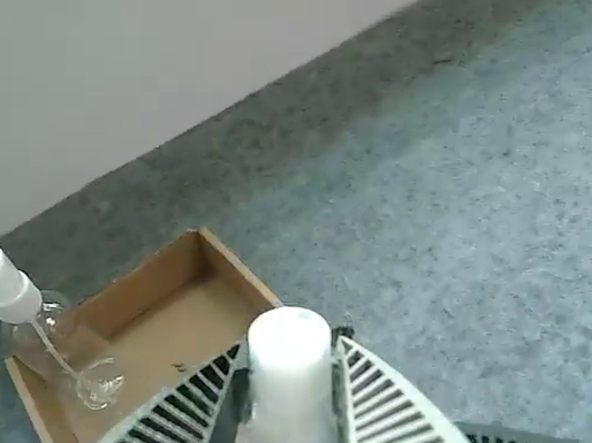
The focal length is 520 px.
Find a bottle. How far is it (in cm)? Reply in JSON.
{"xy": [45, 334], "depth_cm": 27.6}
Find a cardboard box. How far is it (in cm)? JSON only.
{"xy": [189, 304], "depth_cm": 37.6}
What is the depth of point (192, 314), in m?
0.370
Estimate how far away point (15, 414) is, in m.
0.349
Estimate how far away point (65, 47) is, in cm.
39.1
